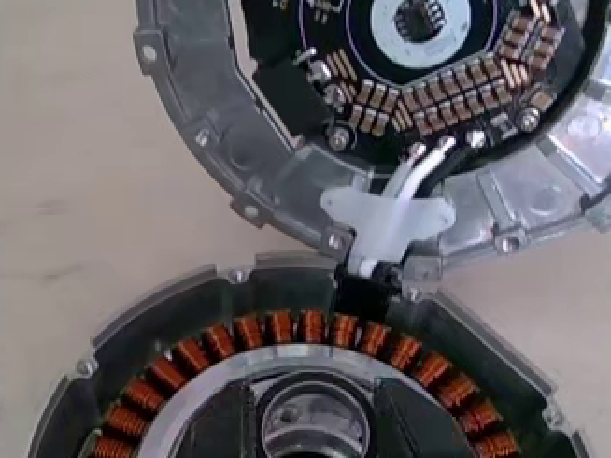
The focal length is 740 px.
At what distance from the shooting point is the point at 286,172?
5.34 inches

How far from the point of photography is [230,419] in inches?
3.35

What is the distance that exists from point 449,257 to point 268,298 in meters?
0.04

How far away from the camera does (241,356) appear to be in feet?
0.44

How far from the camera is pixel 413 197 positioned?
13.5cm

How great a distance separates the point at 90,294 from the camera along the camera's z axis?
0.17 m

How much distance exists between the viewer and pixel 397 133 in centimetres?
13.4

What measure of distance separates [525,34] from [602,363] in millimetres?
82

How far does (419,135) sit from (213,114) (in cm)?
3.6

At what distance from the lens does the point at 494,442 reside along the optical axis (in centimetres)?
12.9

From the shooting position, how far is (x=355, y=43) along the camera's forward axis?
0.415 ft

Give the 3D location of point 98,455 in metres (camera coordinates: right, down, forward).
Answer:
(-0.035, 0.038, 0.120)

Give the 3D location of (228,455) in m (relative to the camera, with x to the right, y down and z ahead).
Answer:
(-0.008, 0.025, 0.079)

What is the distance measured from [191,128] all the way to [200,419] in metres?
0.06

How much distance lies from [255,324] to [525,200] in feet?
0.17

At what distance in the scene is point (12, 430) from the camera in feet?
0.48

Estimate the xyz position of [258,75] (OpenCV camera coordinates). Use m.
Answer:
(-0.008, -0.026, 0.129)

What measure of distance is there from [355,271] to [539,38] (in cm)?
5.1
